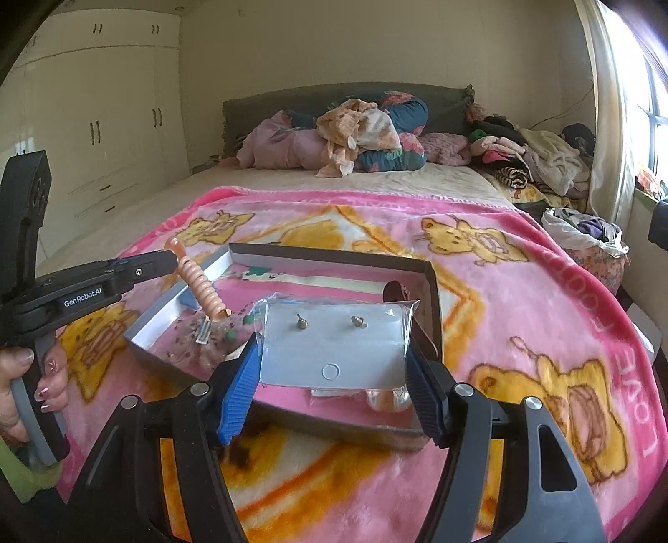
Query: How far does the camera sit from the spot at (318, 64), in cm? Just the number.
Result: 169.3
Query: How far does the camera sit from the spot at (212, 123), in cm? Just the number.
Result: 216.5
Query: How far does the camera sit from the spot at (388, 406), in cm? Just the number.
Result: 16.6
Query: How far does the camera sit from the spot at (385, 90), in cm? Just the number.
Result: 161.6
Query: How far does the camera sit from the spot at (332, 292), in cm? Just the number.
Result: 31.8
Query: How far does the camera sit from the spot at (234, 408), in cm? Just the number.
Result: 7.4
